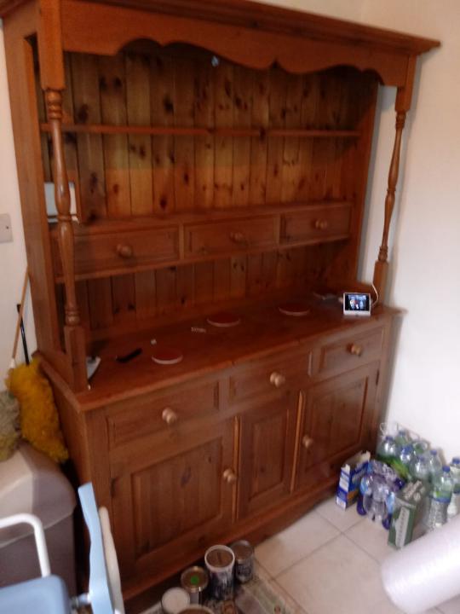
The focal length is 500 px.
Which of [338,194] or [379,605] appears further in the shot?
[338,194]

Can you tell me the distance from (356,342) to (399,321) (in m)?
0.35

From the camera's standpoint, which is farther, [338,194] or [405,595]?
[338,194]

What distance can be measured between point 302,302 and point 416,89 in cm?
99

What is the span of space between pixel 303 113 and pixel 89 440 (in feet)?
5.11

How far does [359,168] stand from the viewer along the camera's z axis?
7.25 feet

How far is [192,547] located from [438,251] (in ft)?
4.97

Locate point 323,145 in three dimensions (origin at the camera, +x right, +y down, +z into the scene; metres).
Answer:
(0.42, -0.72, 2.23)

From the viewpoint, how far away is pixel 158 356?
65.6 inches

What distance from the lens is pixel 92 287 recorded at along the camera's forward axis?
5.81 feet

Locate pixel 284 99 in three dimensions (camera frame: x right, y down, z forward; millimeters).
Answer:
(220, -845, 2037)

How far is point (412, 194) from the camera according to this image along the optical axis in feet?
6.99

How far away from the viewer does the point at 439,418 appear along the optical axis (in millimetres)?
2234

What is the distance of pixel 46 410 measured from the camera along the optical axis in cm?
162

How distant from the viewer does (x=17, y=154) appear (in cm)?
153

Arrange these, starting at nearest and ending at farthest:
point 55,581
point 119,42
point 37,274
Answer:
point 55,581
point 119,42
point 37,274

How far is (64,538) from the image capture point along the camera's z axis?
61.9 inches

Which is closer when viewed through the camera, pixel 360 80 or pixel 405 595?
pixel 405 595

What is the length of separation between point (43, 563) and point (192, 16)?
141cm

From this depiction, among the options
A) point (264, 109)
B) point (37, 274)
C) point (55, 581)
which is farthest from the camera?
point (264, 109)

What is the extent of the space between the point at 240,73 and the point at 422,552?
1.81 metres

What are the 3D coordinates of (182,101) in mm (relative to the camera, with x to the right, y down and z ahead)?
(-169, -734, 1791)

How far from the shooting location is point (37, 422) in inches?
62.9
